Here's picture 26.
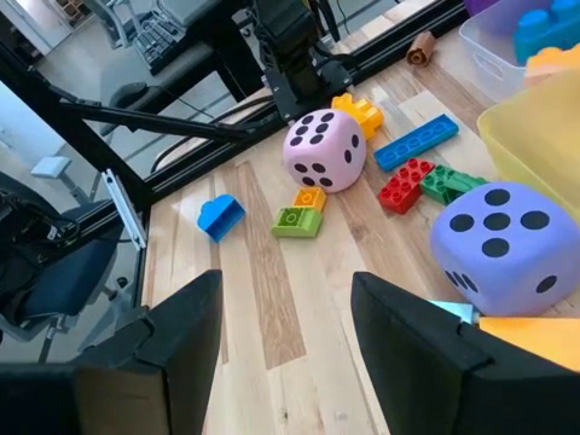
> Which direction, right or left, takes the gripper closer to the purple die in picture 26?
right
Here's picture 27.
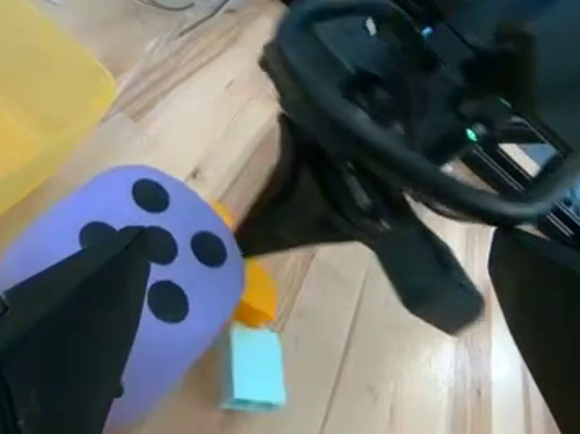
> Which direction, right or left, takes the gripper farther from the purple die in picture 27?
right
